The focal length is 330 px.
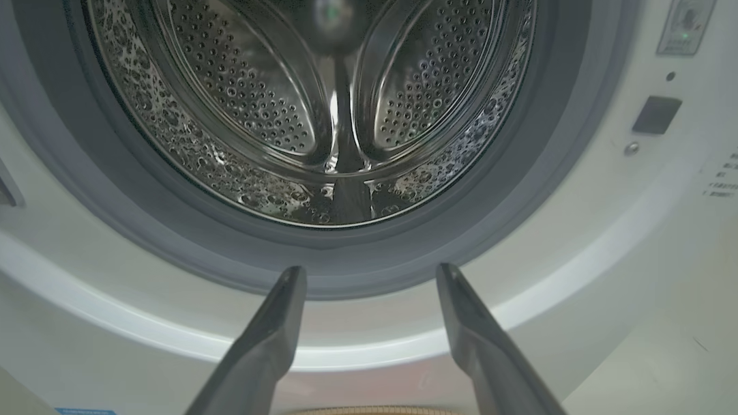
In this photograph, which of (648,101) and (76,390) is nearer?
(648,101)

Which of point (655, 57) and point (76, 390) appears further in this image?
point (76, 390)

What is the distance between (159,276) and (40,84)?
14.0cm

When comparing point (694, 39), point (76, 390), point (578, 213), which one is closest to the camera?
point (694, 39)

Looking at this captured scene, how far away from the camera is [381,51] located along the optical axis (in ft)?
1.602

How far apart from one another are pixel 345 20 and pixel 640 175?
0.398m

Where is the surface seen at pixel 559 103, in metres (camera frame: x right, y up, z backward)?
(0.109, 0.059, -0.195)

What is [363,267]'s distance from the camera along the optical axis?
265mm

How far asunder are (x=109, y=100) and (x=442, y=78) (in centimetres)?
42.5

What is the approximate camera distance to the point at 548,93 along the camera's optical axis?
0.194 m

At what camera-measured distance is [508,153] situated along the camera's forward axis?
0.214m

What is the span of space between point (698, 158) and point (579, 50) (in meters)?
0.111

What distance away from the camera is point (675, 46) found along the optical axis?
6.87 inches

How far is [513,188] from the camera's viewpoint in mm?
227

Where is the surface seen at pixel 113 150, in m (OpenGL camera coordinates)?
(-0.162, 0.036, -0.210)

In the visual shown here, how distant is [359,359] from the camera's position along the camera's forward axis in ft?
1.022

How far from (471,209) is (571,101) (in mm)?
88

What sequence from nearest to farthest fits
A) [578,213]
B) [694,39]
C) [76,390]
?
1. [694,39]
2. [578,213]
3. [76,390]

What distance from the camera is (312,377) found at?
31.9cm

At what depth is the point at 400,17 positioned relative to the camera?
46.4 cm

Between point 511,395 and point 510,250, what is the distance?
0.207m

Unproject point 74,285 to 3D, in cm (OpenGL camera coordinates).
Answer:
(-21.7, -5.7, -23.2)
